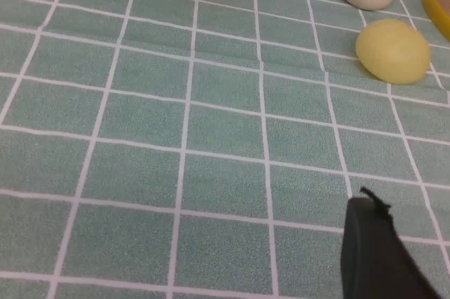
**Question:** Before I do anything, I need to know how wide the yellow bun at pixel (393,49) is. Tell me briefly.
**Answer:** Somewhere near 5.7 cm.

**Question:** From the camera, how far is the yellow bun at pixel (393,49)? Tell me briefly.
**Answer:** About 35.3 cm.

